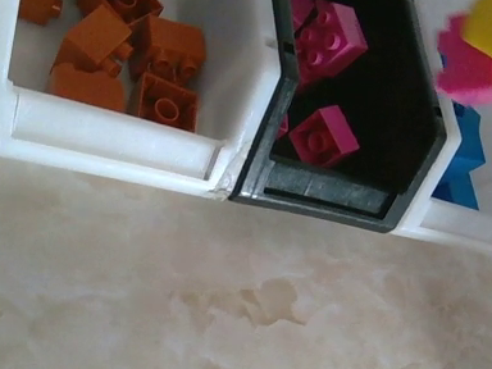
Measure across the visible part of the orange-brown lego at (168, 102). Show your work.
True span ≈ 3.4 cm
Edges: (134, 91), (196, 112)
Span in pixels = √((196 − 134)² + (112 − 91)²) = 65 px
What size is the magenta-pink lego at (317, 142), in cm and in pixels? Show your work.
True span ≈ 3.6 cm
Edges: (298, 152), (349, 126)
Span in pixels = √((349 − 298)² + (152 − 126)²) = 57 px
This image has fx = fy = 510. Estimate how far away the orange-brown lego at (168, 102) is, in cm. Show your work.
Depth = focal length × true span / span in pixels = 510 × 3.4 / 65 = 26.7 cm
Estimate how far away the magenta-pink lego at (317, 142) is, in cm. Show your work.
Depth = focal length × true span / span in pixels = 510 × 3.6 / 57 = 32.2 cm
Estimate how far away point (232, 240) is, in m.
0.28
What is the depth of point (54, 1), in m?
0.25
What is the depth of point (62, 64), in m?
0.23
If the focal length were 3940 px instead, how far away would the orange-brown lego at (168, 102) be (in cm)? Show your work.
Depth = focal length × true span / span in pixels = 3940 × 3.4 / 65 = 206.1 cm
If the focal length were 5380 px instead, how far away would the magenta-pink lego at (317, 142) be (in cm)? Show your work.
Depth = focal length × true span / span in pixels = 5380 × 3.6 / 57 = 339.8 cm
